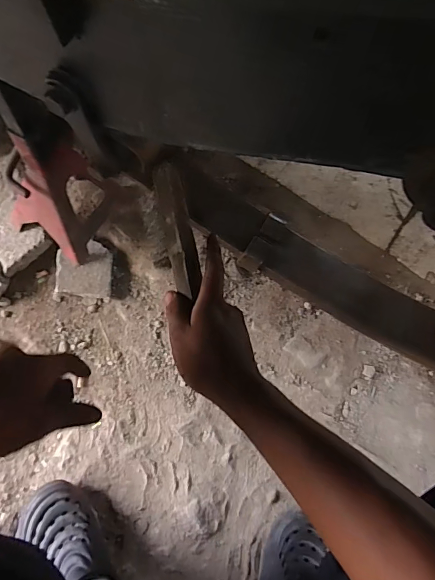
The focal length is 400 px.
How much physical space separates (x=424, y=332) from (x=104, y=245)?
57.2 centimetres

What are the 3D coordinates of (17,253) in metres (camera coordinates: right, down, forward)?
(-0.363, -0.067, 0.721)

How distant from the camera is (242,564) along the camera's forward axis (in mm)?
612

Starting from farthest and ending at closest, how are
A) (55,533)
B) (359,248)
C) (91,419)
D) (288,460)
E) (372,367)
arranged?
(359,248)
(372,367)
(55,533)
(91,419)
(288,460)

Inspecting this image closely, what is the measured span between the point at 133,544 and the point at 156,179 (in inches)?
22.03

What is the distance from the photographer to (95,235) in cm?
77.1

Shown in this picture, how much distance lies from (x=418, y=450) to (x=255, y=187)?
552mm

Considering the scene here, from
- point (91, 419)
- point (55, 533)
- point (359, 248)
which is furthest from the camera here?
point (359, 248)

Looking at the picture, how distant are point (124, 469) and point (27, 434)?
0.411 metres

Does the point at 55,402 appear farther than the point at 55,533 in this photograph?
No

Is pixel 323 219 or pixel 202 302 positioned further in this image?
pixel 323 219

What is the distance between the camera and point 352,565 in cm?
27.3

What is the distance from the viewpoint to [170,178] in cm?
42.8

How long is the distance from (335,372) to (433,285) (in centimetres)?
26.4

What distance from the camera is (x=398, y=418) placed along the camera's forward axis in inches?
26.49

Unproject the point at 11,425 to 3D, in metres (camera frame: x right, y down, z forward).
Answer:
(-0.146, 0.096, 0.281)

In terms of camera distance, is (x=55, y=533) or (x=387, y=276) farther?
(x=387, y=276)

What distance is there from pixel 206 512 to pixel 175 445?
0.112 metres

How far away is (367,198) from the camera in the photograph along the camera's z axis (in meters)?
0.798

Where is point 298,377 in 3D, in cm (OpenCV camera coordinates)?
(14.1, 15.4, 69.3)

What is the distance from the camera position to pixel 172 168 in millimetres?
434

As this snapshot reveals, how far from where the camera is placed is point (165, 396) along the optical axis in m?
0.693

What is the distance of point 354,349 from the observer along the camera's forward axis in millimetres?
704
